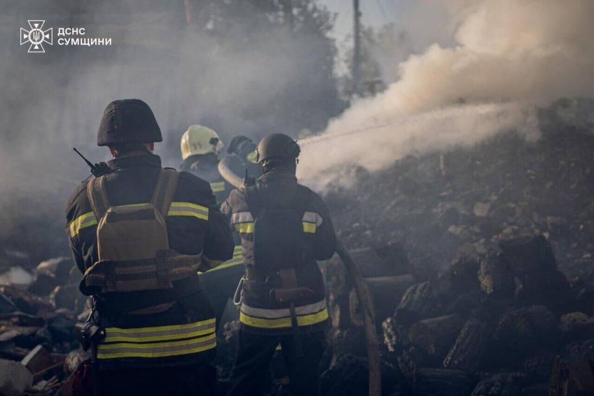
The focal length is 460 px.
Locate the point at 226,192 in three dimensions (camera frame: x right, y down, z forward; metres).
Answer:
(-0.83, -0.07, 5.39)

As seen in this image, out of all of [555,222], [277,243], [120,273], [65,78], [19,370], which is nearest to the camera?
[120,273]

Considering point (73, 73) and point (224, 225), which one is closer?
point (224, 225)

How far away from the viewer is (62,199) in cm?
1164

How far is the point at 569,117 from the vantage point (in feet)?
25.7

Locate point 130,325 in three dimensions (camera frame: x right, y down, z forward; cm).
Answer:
(-92, 70, 253)

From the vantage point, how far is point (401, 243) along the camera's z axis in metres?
5.98

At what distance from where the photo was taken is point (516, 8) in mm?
8273

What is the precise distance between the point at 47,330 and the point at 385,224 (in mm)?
5254

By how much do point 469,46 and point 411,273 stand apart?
17.8 ft

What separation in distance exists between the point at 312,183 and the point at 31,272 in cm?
645

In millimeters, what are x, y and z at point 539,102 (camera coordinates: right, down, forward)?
(4234, -1673, 7973)

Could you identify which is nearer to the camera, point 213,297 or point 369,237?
point 213,297

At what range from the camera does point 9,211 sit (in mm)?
10930

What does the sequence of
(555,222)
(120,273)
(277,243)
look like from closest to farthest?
(120,273) < (277,243) < (555,222)

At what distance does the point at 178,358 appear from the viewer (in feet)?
8.27

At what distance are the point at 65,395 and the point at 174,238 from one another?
2.31m

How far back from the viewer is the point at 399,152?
9219 mm

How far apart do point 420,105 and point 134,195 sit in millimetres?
7574

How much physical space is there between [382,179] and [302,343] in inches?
240

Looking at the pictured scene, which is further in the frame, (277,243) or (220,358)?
(220,358)

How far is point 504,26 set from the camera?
8391 mm

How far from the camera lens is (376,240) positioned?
7.14m
